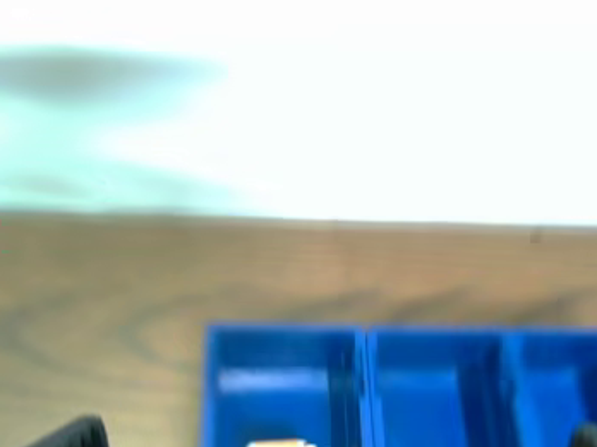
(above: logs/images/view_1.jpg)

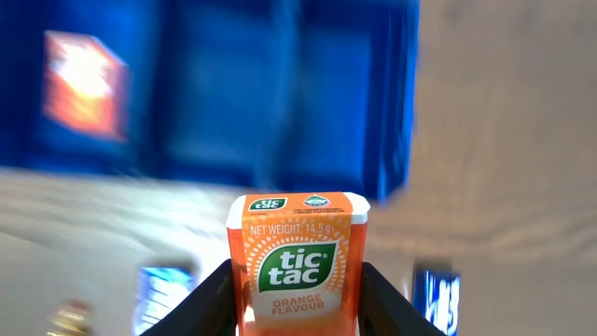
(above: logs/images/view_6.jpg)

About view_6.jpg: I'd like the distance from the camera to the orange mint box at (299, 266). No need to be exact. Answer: 8 cm
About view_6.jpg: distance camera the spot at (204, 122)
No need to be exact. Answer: 28 cm
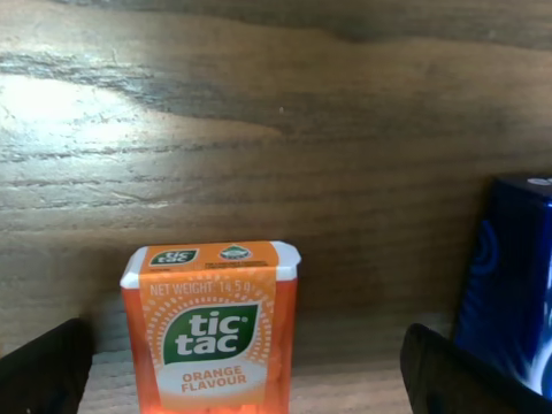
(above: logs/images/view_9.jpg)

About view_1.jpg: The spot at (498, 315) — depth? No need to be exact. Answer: 46 cm
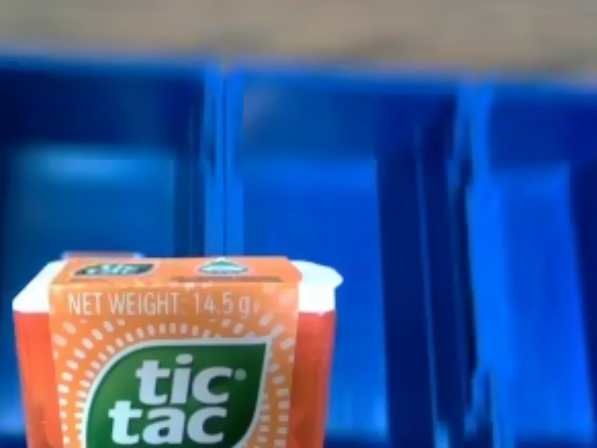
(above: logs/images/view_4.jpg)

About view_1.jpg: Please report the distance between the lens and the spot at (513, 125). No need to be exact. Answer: 37 cm
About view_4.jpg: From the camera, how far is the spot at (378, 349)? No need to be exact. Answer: 33 cm
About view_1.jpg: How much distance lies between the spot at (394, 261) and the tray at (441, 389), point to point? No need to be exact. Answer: 12 cm
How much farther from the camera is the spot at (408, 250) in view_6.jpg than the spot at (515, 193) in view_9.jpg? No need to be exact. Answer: 22 cm
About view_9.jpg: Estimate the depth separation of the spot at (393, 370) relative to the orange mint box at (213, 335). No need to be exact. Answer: 4 cm
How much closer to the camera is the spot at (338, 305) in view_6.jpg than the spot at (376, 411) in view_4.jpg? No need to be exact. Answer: 24 cm
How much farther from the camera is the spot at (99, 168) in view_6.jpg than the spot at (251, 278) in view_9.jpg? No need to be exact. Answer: 16 cm
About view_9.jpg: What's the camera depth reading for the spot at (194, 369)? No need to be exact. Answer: 8 cm
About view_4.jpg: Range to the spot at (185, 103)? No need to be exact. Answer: 27 cm
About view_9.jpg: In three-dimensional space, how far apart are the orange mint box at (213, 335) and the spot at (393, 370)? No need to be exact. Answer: 7 cm
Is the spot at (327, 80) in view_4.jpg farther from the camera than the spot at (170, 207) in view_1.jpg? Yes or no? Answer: no
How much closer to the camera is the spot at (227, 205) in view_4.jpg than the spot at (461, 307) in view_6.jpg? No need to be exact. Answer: 7 cm
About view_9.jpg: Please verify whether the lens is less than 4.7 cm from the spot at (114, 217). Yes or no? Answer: no
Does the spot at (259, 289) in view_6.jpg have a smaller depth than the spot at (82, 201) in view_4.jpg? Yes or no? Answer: yes
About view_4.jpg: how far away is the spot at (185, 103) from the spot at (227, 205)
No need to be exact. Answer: 6 cm
